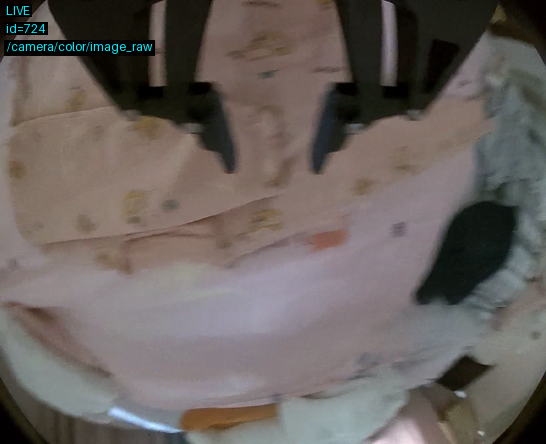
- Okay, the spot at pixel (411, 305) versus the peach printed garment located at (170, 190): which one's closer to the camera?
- The peach printed garment located at (170, 190).
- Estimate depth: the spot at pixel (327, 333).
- 33.1 cm.
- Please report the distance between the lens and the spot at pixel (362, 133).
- 18.7 cm.
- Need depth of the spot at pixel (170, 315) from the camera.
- 24.0 cm.
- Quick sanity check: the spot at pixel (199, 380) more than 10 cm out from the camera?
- Yes.
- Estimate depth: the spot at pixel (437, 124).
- 20.0 cm.
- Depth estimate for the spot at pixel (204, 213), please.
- 18.7 cm.
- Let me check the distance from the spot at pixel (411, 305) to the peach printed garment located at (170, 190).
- 53.5 cm.
